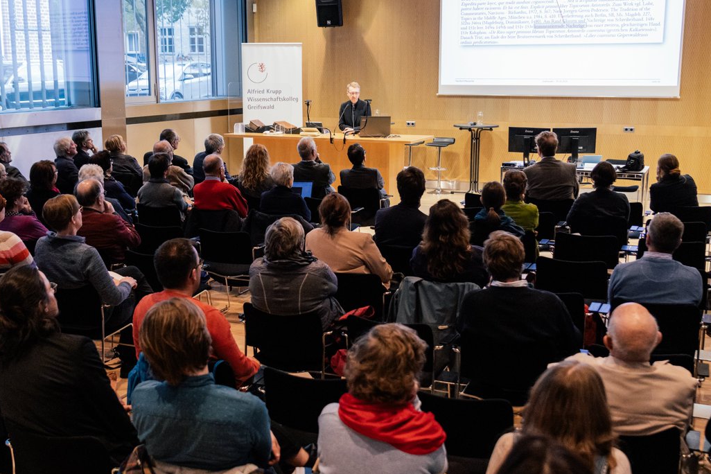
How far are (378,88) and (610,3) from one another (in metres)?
3.79

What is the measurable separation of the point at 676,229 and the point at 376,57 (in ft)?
30.5

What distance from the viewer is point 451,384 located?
374 centimetres

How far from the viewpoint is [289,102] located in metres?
12.8

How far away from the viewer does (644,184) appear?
410 inches

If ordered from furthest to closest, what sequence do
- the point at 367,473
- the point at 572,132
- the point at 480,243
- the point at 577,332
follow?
the point at 572,132, the point at 480,243, the point at 577,332, the point at 367,473

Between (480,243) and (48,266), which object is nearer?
(48,266)

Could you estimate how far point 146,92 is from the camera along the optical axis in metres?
11.9

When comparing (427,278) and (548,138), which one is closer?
(427,278)

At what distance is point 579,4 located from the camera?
1112 cm

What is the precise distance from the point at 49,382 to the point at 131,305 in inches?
85.8

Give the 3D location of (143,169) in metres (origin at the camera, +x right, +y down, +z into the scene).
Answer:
(-2.31, -0.74, 8.29)

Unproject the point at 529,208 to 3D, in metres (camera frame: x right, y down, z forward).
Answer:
(1.30, -0.22, 5.78)

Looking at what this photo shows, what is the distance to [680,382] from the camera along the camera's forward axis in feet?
8.68

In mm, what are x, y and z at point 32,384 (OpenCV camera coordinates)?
(-1093, 500, 2555)

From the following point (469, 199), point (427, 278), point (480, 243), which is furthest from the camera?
point (469, 199)

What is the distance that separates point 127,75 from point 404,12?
14.7ft

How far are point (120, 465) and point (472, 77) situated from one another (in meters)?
10.5

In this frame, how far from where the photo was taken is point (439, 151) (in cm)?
1211

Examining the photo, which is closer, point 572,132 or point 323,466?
point 323,466

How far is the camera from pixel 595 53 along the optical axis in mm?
11185

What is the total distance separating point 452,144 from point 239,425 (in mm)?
10441

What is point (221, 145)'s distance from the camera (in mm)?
8353
